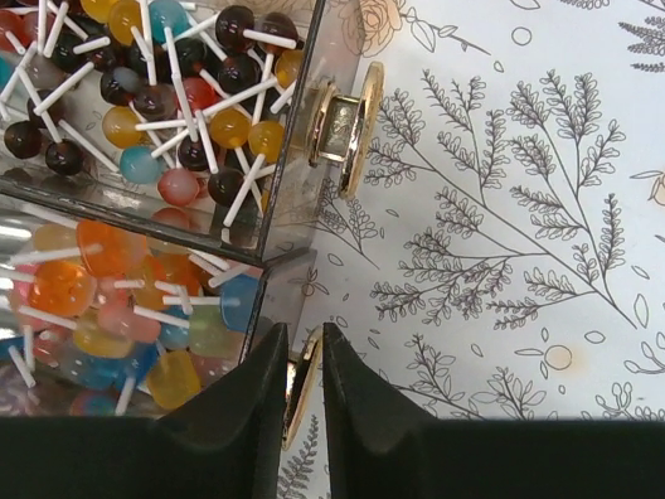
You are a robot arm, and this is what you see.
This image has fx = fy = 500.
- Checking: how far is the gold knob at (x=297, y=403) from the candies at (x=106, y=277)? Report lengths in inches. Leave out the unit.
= 2.9
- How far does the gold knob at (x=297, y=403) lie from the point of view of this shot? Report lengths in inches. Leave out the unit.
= 6.0
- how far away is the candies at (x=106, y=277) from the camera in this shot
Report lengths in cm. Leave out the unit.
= 15.5
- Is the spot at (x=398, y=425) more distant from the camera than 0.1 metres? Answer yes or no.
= no
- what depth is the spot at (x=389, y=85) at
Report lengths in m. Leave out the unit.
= 0.178
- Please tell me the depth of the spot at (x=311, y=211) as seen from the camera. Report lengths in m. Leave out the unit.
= 0.166
